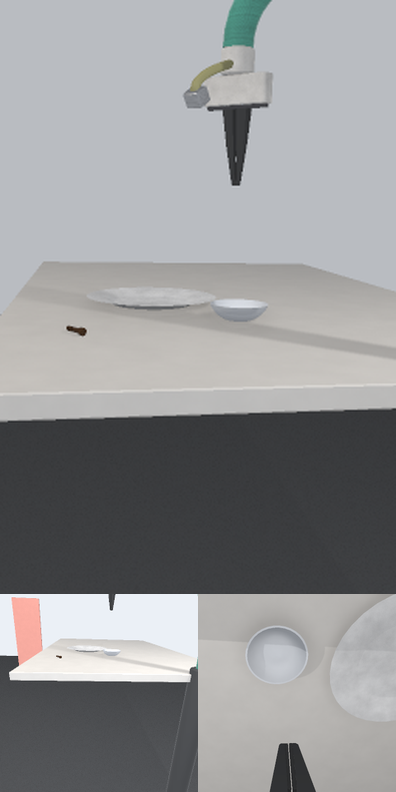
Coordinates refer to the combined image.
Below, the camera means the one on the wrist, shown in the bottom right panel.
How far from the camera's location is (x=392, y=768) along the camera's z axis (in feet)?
1.872

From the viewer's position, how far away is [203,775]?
1.713 ft

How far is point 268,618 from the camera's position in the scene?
12.81 inches

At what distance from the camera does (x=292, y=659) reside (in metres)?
0.362

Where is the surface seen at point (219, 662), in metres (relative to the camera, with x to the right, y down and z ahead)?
(-0.137, -0.054, 0.356)

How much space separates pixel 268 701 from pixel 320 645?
0.148m

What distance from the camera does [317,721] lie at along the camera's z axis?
45.5cm

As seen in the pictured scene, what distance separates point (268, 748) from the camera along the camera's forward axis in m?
0.488

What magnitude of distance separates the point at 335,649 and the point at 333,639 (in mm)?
20

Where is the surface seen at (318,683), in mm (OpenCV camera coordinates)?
(40, -18, 402)

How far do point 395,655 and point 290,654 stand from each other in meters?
0.184

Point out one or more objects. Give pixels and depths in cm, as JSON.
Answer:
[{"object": "bowl", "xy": [277, 654], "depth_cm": 35.6}]

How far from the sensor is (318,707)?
433 mm

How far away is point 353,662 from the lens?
376 mm
